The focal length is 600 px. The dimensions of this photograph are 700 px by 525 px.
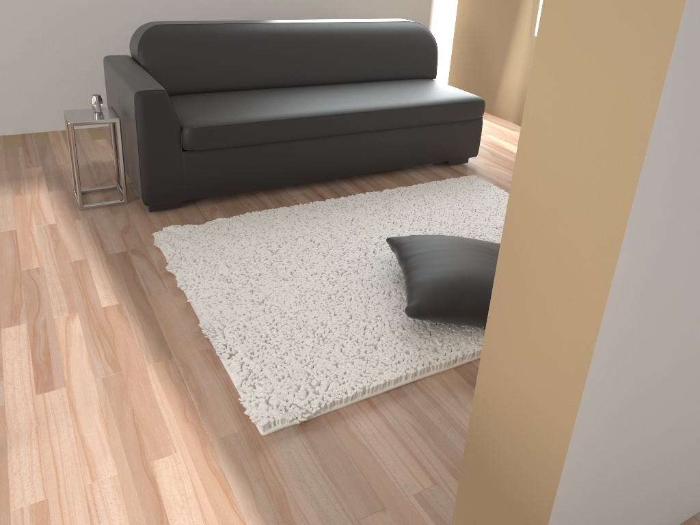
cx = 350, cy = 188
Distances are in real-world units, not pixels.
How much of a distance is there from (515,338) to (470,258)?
1226 mm

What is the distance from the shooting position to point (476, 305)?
2.22 meters

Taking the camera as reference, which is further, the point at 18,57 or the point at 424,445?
the point at 18,57

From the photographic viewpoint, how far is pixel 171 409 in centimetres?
186

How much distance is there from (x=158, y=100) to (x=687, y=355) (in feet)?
7.97

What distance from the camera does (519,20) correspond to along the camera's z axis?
4.90 m

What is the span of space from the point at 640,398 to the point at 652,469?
295 millimetres

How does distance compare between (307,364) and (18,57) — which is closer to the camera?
(307,364)

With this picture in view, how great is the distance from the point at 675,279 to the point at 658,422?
15.4 inches

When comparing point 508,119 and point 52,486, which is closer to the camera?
point 52,486

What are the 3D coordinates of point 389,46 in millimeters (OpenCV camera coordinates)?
(272, -978, 4163)

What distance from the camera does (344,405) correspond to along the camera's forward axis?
1908mm

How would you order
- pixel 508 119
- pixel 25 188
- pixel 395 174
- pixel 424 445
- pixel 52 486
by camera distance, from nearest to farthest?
pixel 52 486
pixel 424 445
pixel 25 188
pixel 395 174
pixel 508 119

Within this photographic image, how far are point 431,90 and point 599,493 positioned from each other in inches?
118

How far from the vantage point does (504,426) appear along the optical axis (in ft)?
4.16

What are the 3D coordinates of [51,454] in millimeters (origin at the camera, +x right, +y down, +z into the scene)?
(-830, 742, 1673)

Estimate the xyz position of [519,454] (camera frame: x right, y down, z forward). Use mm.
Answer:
(350, 548, 1238)

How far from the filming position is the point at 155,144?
9.68ft

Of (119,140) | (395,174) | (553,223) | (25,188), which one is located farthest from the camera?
(395,174)

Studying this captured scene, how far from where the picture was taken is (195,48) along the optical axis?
3531mm

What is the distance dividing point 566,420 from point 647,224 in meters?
0.40

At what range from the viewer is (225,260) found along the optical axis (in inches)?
104

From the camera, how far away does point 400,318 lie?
2.32m
